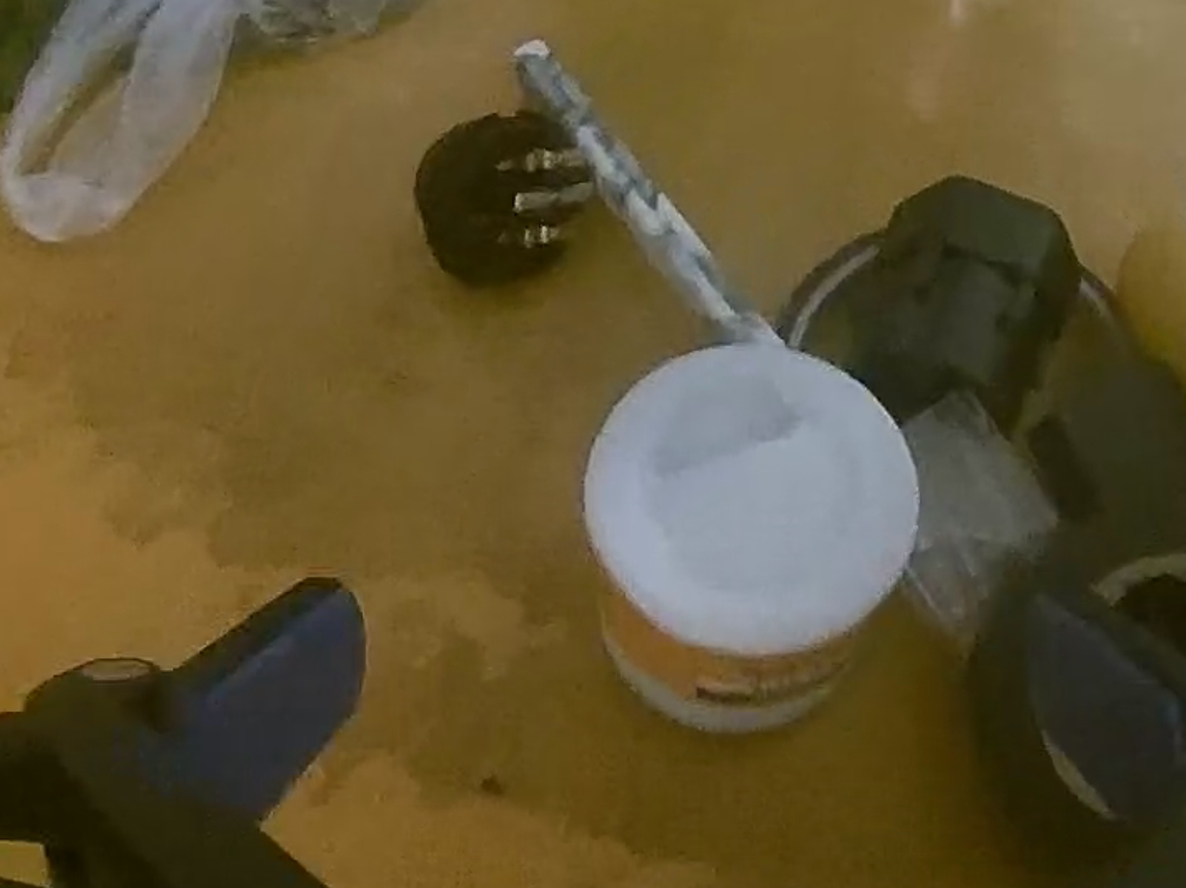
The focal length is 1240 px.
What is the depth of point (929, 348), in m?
0.241
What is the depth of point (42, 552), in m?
0.245
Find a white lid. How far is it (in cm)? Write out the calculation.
Pixel: (747, 481)
Edge pixels: (637, 384), (867, 614)
Apparent span = √((867 - 637)² + (614 - 384)²) = 325 px
Actual span ≈ 5.3 cm
Depth = focal length × actual span / apparent span = 1240 × 5.3 / 325 = 20.2 cm
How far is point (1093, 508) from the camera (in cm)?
23.3
